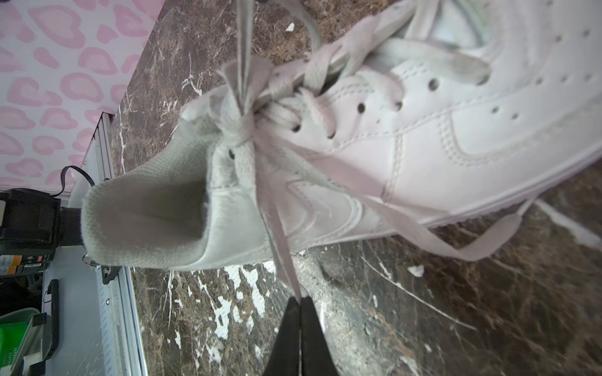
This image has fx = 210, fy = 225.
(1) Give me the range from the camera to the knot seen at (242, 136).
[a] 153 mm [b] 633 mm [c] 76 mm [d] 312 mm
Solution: c
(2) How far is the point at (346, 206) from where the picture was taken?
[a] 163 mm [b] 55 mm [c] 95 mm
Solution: c
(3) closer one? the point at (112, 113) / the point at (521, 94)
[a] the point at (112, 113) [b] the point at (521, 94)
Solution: b
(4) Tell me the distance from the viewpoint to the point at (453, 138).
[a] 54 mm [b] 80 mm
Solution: b
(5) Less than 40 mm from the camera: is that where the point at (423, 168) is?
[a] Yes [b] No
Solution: b
